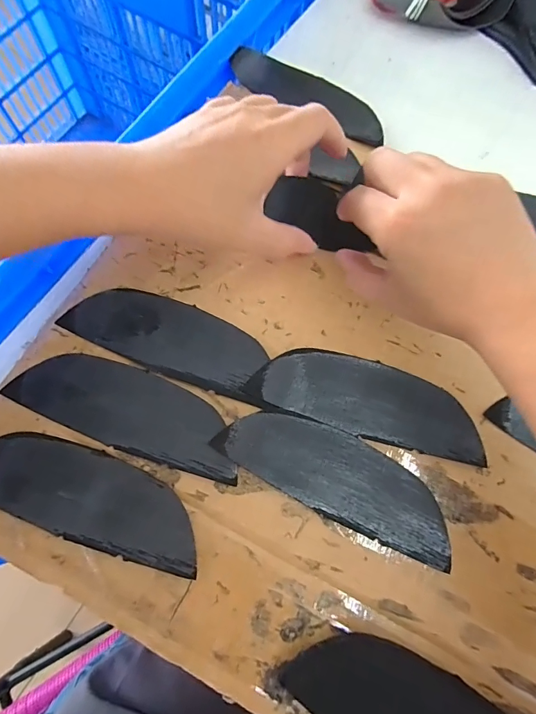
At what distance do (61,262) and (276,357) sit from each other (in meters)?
0.159

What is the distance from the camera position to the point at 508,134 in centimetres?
32.9

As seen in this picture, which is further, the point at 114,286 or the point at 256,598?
the point at 114,286

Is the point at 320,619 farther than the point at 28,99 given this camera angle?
No

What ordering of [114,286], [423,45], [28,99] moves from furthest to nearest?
[28,99]
[423,45]
[114,286]

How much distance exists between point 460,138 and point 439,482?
27.0cm

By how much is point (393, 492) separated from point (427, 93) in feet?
1.052

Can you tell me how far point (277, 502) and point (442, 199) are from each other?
0.178 meters

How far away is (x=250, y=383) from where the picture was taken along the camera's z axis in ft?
0.825

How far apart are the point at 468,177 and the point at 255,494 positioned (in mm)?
197

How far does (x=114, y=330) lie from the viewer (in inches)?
10.16

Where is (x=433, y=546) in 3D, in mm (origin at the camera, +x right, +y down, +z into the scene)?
(91, 105, 227)

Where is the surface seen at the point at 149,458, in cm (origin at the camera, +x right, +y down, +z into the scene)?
(-6.9, 5.9, 23.8)

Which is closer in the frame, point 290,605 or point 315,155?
point 290,605

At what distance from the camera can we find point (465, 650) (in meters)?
0.216

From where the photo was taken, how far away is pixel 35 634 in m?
1.061

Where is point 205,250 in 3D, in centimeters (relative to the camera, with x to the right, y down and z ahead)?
(-4.3, -7.2, 28.0)

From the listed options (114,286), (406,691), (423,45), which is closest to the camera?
(406,691)

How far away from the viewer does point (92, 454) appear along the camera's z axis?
9.28 inches

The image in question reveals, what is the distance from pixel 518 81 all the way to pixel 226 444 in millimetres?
378

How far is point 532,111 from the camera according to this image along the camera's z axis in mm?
334

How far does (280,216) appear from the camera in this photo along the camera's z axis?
28.0 cm

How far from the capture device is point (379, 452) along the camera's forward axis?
243 millimetres
